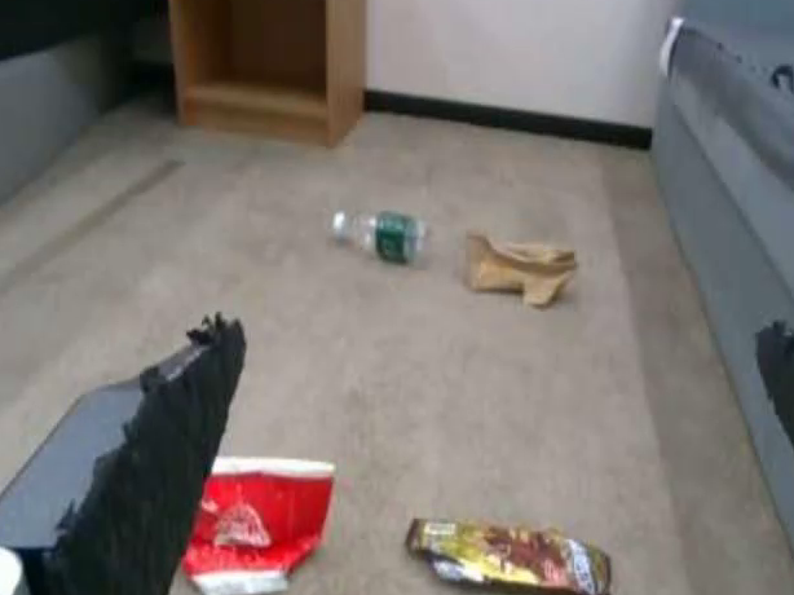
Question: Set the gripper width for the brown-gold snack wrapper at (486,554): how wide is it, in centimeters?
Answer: Around 5.4 cm.

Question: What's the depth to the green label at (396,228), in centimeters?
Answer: Around 107.8 cm.

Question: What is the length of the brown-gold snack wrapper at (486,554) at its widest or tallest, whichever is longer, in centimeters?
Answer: Around 20.0 cm.

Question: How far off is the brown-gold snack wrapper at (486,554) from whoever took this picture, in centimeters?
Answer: Around 60.0 cm.

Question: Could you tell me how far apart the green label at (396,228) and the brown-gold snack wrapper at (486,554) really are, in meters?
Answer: Around 0.579 m.

